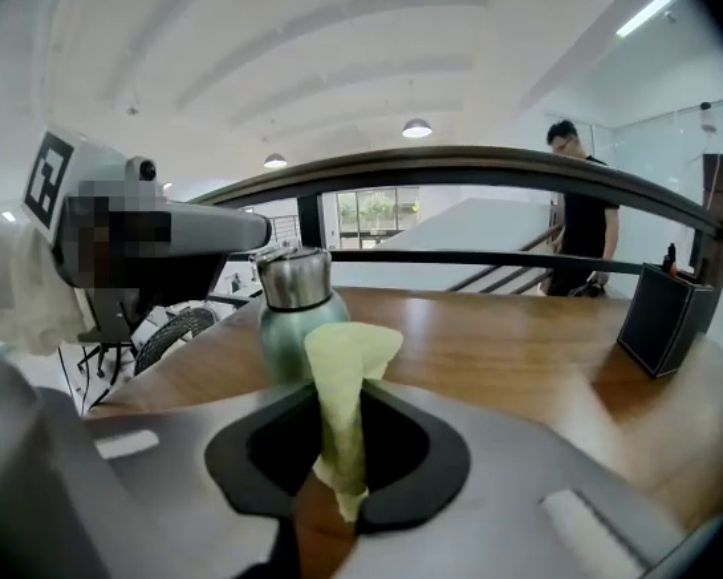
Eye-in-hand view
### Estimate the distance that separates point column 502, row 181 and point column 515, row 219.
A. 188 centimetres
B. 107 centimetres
A. 188 centimetres

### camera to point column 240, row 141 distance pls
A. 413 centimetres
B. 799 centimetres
A. 413 centimetres

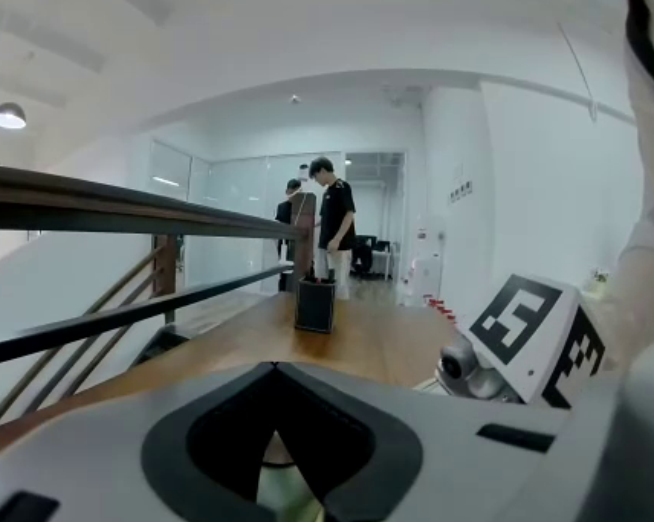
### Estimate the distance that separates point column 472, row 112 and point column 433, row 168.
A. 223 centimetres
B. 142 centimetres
B. 142 centimetres

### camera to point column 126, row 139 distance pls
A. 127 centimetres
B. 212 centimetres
B. 212 centimetres

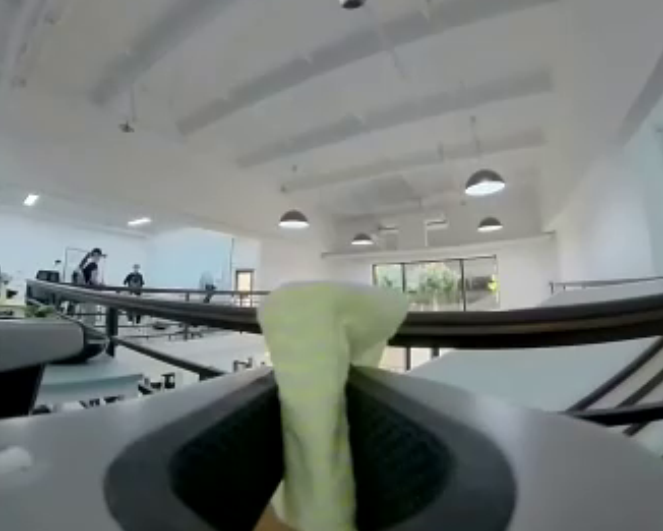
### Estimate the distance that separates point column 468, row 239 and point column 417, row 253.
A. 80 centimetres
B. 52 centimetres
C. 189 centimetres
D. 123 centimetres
D. 123 centimetres

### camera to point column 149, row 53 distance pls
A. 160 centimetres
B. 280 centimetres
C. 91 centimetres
B. 280 centimetres

